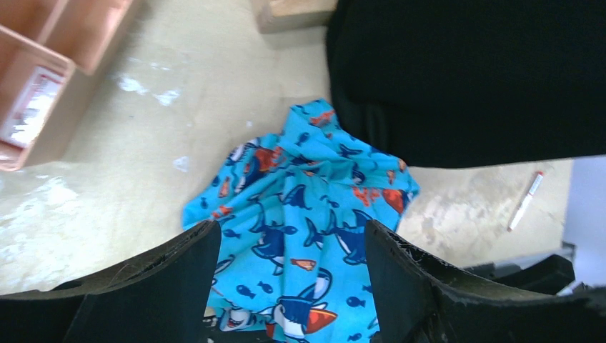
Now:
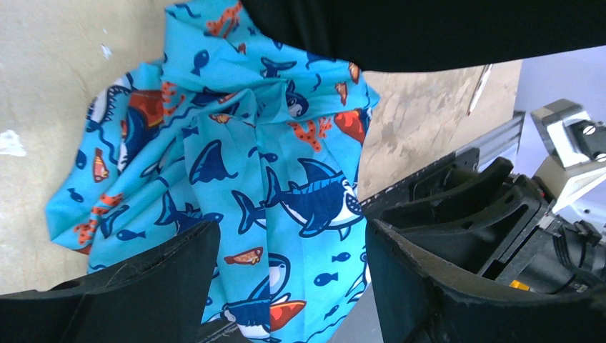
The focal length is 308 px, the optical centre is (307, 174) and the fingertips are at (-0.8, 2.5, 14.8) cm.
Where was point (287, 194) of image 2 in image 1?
[340, 229]
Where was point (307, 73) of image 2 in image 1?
[368, 160]
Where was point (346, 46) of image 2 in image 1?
[398, 148]
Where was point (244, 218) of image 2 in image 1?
[309, 236]
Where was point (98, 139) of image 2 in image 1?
[230, 171]
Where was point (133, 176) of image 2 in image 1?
[242, 199]
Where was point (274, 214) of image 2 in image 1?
[329, 240]
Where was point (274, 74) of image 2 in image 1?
[346, 156]
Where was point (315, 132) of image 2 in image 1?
[367, 195]
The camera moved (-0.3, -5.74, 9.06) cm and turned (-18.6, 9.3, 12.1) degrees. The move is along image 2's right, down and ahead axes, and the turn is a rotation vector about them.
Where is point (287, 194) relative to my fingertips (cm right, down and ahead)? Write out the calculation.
In image 1: (340, 229)
Lens distortion: small
With the camera's turn undone = (340, 229) rotated by (18.6, -9.3, -12.1) degrees = (290, 126)
Disparity in y = 126 - 194 = -68 px
Pixels from centre = 126 - 174 = -48 px
Depth = (focal length × move down - pixels from centre × move ahead) / disparity = (308 × (-5.74) - (-48) × 9.06) / (-68) = (-1767.92 - (-434.88)) / (-68) = -1333.04 / (-68) = 19.6 cm
Right of the camera = (x - centre x) × depth / focal length = (287 - 307) × 19.6 / 308 = -1.3 cm
Down from the camera = (y - centre y) × depth / focal length = (194 - 174) × 19.6 / 308 = 1.3 cm
From the fingertips = (right, down, depth) - fingertips = (-1.3, 1.3, 19.6) - (-0.8, 2.5, 14.8) = (-0.5, -1.2, 4.8) cm
Between the fingers? no
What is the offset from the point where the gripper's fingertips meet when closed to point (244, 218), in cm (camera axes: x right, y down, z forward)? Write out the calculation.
In image 1: (309, 236)
Lens distortion: small
With the camera's turn undone = (309, 236) rotated by (18.6, -9.3, -12.1) degrees = (261, 139)
Disparity in y = 139 - 218 = -79 px
Pixels from centre = 139 - 174 = -35 px
Depth = (focal length × move down - pixels from centre × move ahead) / disparity = (308 × (-5.74) - (-35) × 9.06) / (-79) = (-1767.92 - (-317.1)) / (-79) = -1450.82 / (-79) = 18.4 cm
Right of the camera = (x - centre x) × depth / focal length = (244 - 307) × 18.4 / 308 = -3.8 cm
Down from the camera = (y - centre y) × depth / focal length = (218 - 174) × 18.4 / 308 = 2.6 cm
From the fingertips = (right, down, depth) - fingertips = (-3.8, 2.6, 18.4) - (-0.8, 2.5, 14.8) = (-3.0, 0.1, 3.6) cm
Between the fingers? no
